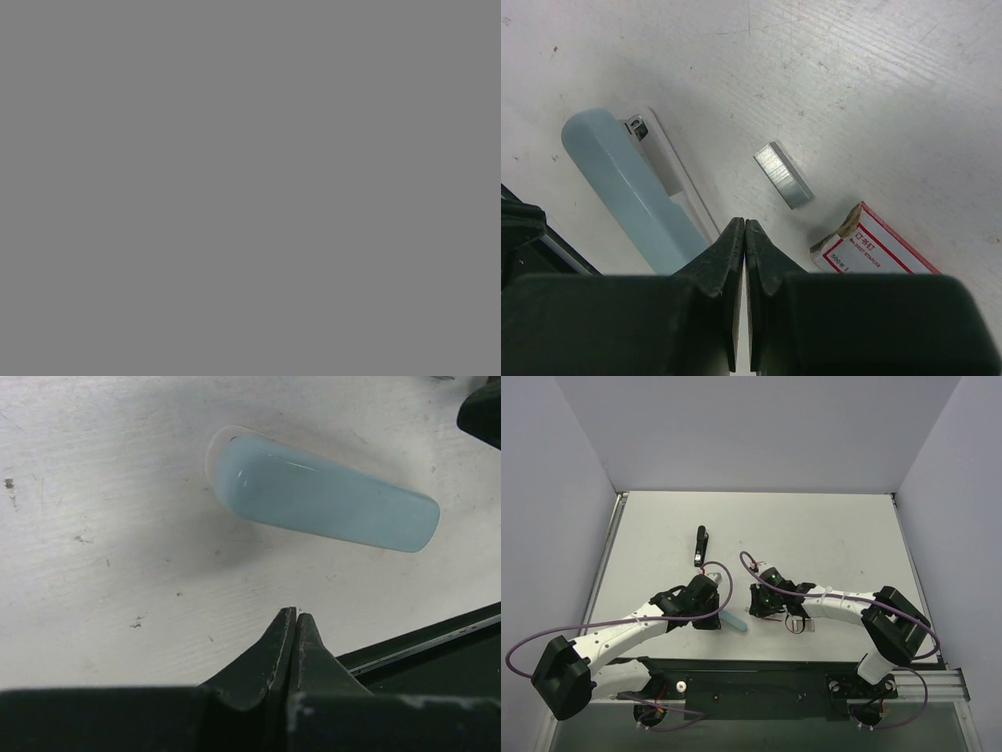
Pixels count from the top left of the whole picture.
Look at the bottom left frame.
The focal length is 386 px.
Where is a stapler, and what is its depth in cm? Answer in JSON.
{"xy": [326, 503], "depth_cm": 14.5}
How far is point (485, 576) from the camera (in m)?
0.255
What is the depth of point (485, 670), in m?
0.300
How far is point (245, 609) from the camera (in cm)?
20.9
